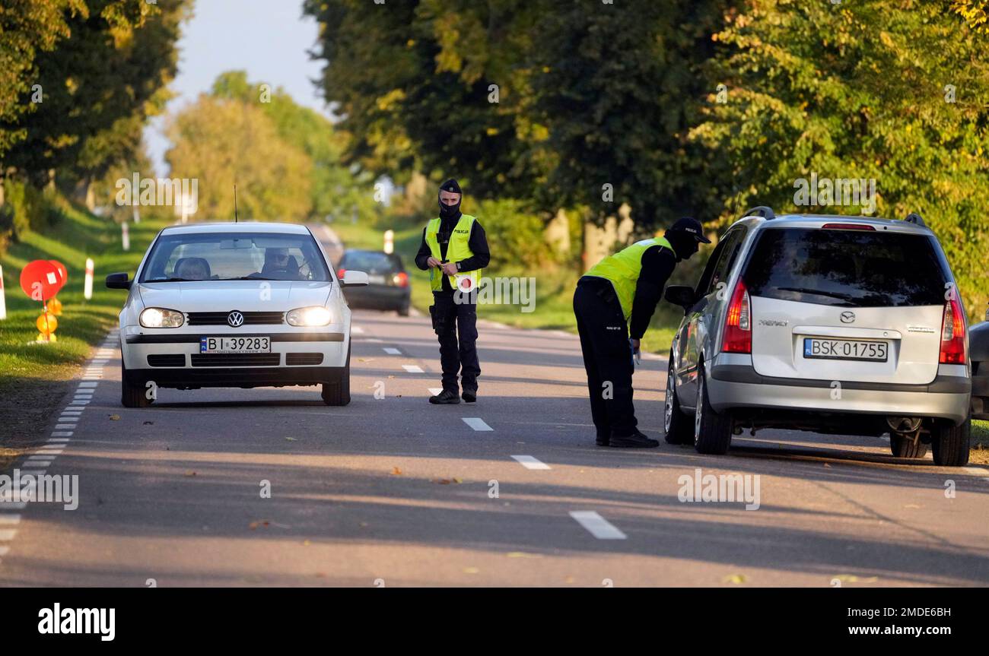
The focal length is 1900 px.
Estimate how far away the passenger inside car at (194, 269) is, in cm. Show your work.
Edges: (174, 268), (210, 269)
Actual span ≈ 32.8 cm
Span in the image = √((210 − 174)² + (269 − 268)²) = 36 px
Depth = focal length × actual span ÷ span in the image = 1900 × 32.8 ÷ 36 = 1731.1 cm
